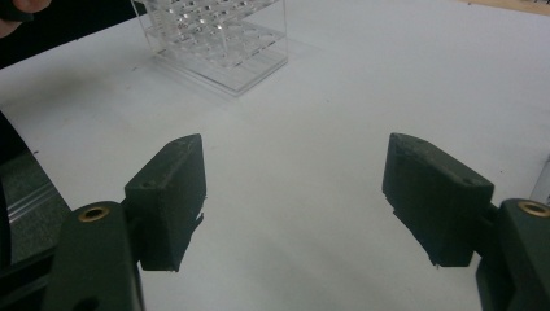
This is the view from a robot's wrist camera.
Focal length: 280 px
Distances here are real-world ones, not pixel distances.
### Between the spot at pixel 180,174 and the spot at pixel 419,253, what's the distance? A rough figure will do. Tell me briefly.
approx 6 inches

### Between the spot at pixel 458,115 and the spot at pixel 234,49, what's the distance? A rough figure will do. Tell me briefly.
approx 8 inches

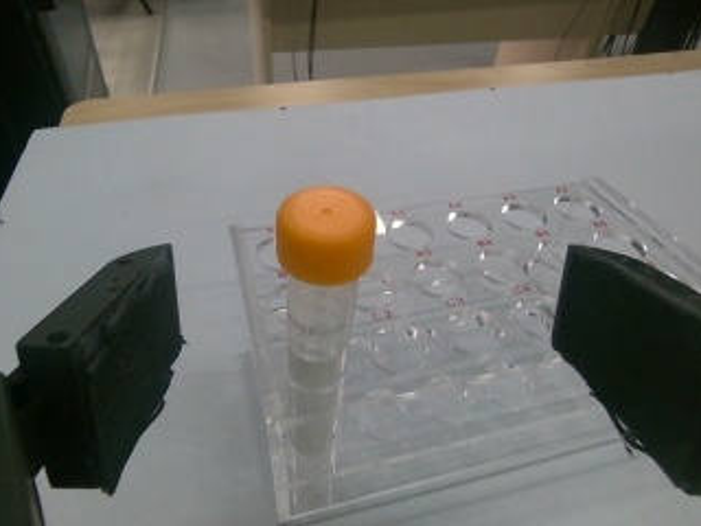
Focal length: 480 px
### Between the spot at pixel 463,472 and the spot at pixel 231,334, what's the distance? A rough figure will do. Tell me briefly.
approx 5 inches

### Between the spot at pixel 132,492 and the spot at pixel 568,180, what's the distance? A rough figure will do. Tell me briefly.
approx 13 inches

